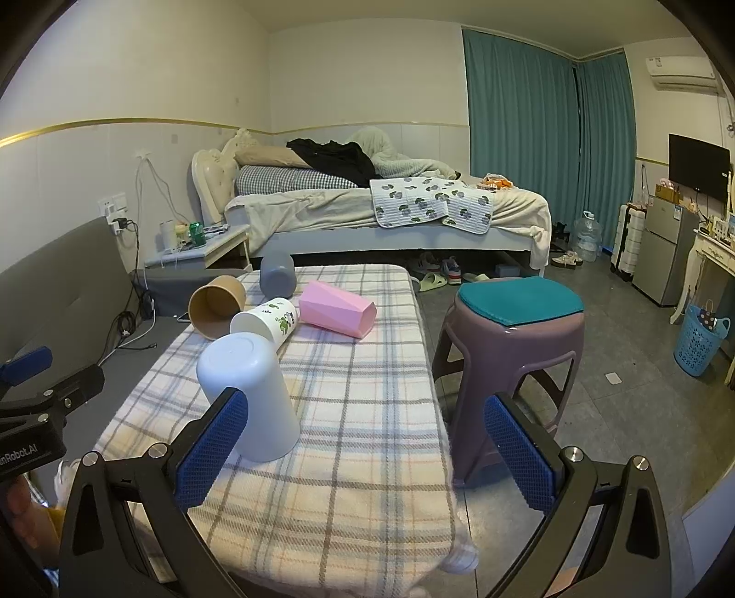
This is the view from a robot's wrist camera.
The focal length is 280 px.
the depth at point (485, 357)? Answer in a sentence.

Relative to the camera, point (485, 357) sits at a depth of 0.51 meters.

Camera-to-point (376, 399) range? Answer in a sentence.

Point (376, 399) sits 0.29 meters from the camera.

depth from camera for point (427, 312)
Answer in a sentence.

Point (427, 312) is at a depth of 1.44 meters.

